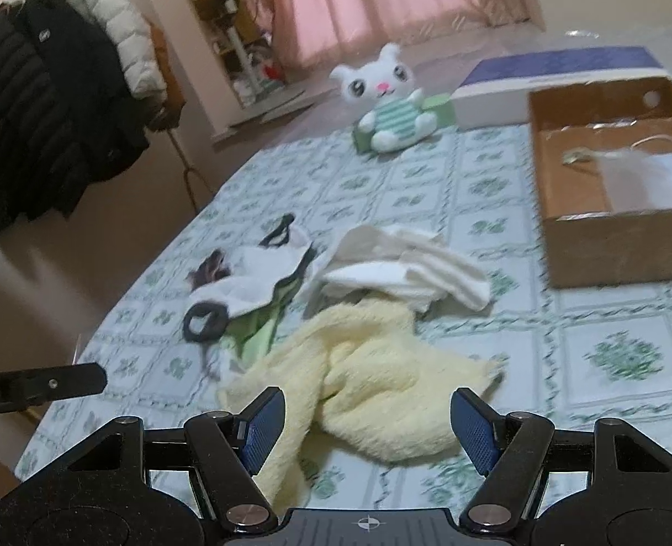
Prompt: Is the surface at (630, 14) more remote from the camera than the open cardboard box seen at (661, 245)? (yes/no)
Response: Yes

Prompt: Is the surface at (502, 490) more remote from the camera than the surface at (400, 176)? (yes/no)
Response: No

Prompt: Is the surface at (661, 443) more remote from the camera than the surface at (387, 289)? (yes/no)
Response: No

